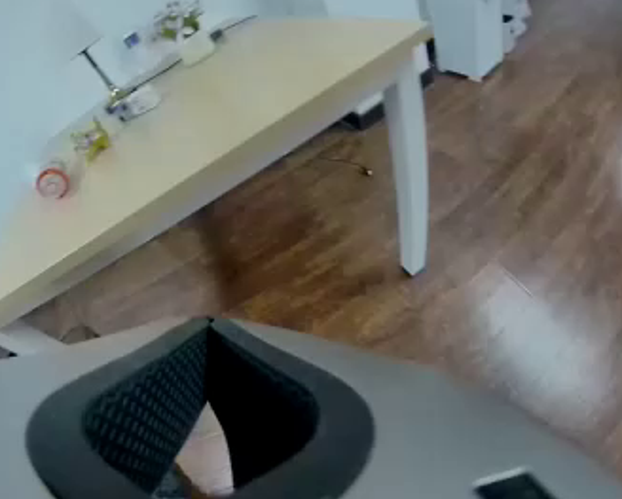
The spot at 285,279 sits 1.158 m from the camera.
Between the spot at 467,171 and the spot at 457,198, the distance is 0.163 m.
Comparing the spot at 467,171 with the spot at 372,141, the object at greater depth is the spot at 372,141.
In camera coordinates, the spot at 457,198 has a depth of 1.175 m.
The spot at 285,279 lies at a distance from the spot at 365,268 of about 0.304 m.
